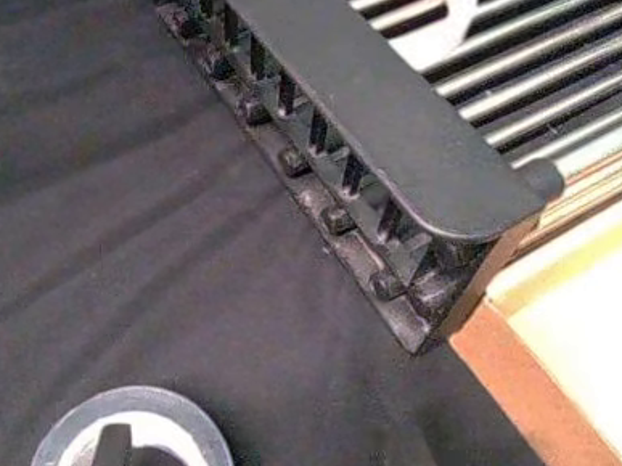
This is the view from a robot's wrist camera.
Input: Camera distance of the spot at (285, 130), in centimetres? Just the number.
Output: 25.5
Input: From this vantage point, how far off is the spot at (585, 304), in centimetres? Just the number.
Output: 23.9
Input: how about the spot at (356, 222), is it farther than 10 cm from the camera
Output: yes
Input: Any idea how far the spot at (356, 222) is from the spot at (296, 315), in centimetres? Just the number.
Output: 4.0
